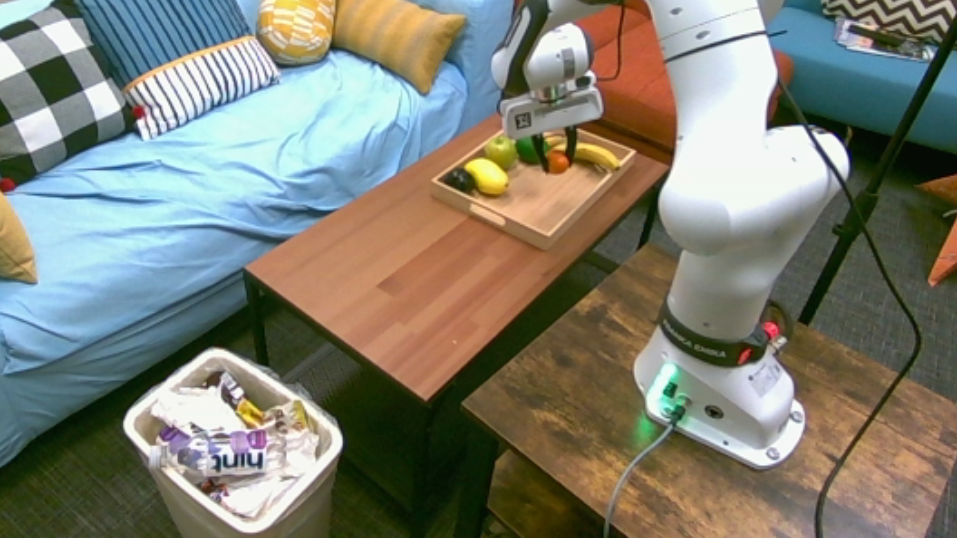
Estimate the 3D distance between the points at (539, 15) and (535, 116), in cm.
33.4
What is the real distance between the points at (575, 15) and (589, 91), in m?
0.333
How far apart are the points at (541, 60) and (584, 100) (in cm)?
22.1
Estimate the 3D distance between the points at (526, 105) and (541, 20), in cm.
30.8
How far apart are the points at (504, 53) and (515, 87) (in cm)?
6.2
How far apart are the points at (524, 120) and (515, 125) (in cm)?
2.0
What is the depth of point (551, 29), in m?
1.119
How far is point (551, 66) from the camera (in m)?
1.236
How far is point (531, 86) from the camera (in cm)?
124.5
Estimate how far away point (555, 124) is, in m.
1.419
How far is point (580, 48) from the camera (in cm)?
123.9
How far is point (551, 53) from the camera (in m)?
1.233
